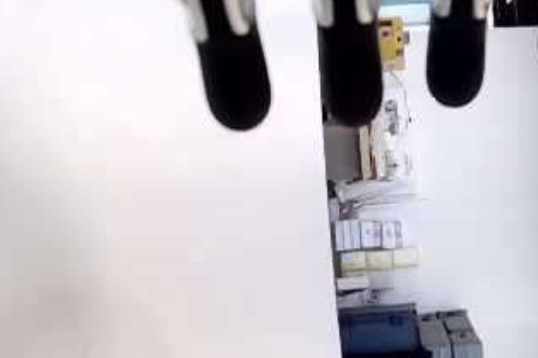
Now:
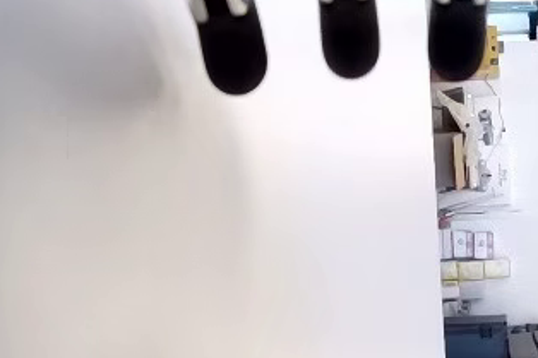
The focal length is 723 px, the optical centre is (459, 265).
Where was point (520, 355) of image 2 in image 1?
[430, 342]
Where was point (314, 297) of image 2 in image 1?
[186, 236]
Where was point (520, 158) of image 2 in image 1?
[425, 147]
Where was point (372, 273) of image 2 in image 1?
[250, 229]
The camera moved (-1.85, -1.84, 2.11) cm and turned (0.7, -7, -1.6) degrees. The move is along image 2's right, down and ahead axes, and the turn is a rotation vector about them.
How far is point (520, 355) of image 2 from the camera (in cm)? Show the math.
In image 1: (430, 342)
Lens distortion: small
Without the rotation = (430, 342) rotated by (-0.7, 7, 1.6) degrees = (516, 352)
Disparity in x = 516 - 520 = -4 px, too small to triangulate
Depth by eye ≈ 374.5 cm
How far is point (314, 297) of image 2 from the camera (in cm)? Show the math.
In image 1: (186, 236)
Lens distortion: too large to triangulate
Depth by eye ≈ 21.1 cm
